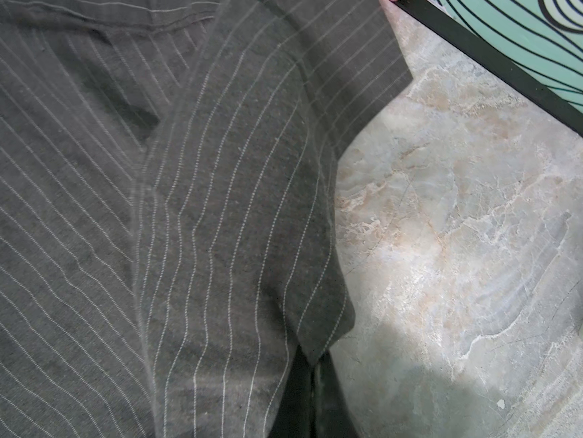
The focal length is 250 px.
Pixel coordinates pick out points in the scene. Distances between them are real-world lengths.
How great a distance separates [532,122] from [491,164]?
63mm

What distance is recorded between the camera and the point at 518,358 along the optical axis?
0.209 metres

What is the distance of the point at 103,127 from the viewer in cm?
16.9

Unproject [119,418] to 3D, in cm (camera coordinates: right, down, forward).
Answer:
(-10.9, 11.9, 16.8)

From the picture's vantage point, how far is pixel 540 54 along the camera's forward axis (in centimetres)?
21.4

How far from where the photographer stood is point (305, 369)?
80mm

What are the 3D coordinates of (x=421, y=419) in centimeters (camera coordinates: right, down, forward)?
(10.9, 15.8, 20.0)

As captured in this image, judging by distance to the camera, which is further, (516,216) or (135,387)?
(516,216)

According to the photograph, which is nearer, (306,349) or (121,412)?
(306,349)

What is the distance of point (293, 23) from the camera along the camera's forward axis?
0.166 meters

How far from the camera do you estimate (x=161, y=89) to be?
17.4 cm

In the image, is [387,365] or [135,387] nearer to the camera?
[135,387]

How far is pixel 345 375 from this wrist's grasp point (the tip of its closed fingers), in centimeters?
12.7

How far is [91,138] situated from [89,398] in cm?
15.6

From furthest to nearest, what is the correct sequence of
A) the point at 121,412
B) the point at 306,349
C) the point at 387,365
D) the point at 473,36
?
the point at 473,36 → the point at 387,365 → the point at 121,412 → the point at 306,349

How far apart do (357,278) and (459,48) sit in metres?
0.220

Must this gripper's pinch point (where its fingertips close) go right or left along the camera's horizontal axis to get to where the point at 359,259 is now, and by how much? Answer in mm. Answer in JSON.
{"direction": "right", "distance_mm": 50}

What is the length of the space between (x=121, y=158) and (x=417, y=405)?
28.5cm

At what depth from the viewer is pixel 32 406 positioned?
6.59 inches

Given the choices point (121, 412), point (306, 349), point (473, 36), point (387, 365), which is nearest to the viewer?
point (306, 349)

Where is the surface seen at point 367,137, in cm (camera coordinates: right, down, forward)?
(6.4, -6.4, 20.1)

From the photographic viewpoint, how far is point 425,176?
20.5 cm

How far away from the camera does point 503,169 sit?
0.212m

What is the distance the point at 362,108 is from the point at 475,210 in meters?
0.132

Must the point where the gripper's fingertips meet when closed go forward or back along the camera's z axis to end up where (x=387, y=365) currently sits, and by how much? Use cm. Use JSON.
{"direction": "forward", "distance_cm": 10.4}

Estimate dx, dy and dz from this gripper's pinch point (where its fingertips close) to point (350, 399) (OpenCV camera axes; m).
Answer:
(0.041, 0.086, 0.101)

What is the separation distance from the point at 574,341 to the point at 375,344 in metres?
0.201
